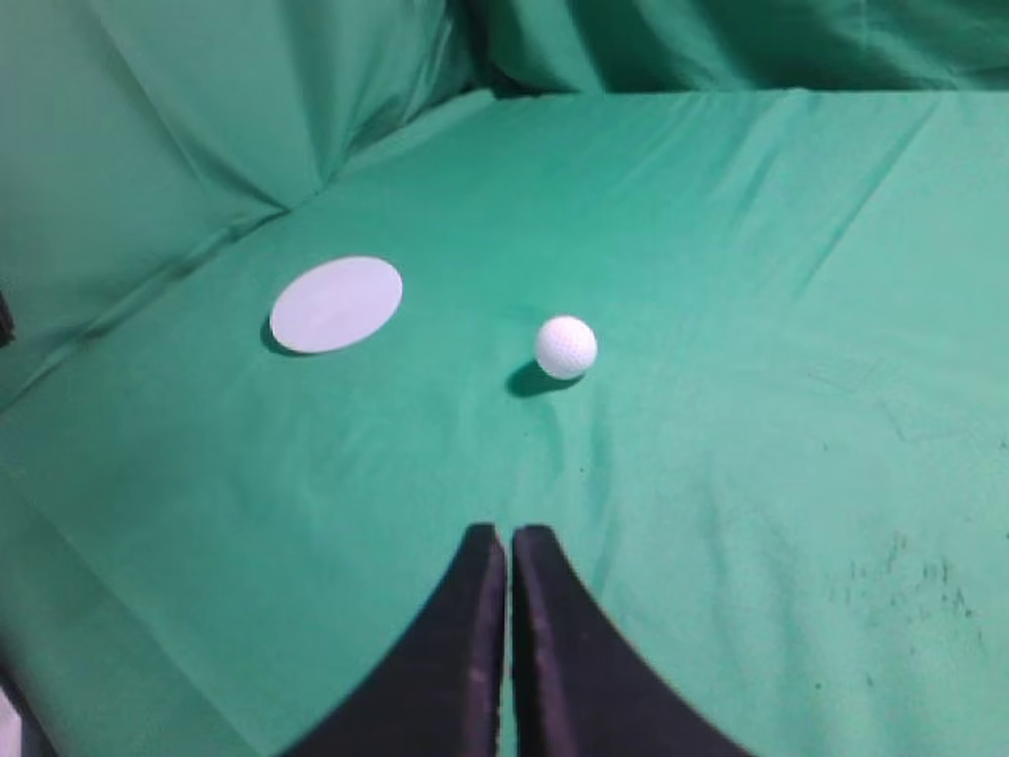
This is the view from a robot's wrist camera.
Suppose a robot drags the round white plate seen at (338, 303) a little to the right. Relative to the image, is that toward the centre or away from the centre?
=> Toward the centre
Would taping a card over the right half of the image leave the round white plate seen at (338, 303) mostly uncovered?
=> Yes
